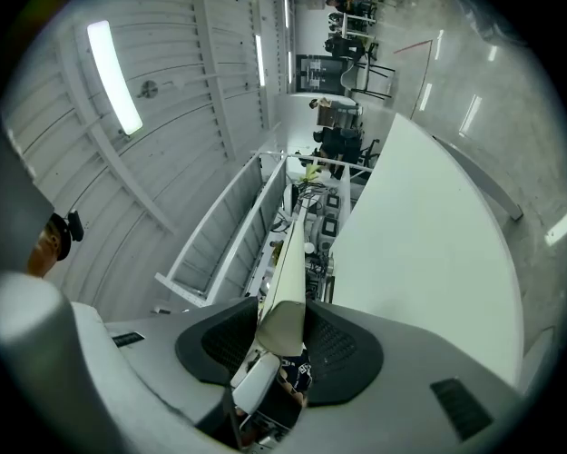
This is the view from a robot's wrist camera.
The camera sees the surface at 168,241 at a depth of 169.9 centimeters.
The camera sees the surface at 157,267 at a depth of 155.0 centimeters.
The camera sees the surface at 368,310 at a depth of 24.1 centimeters.
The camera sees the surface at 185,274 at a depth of 99.6 centimeters.
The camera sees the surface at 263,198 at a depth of 126.4 centimeters.
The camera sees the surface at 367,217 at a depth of 38.1 centimeters.
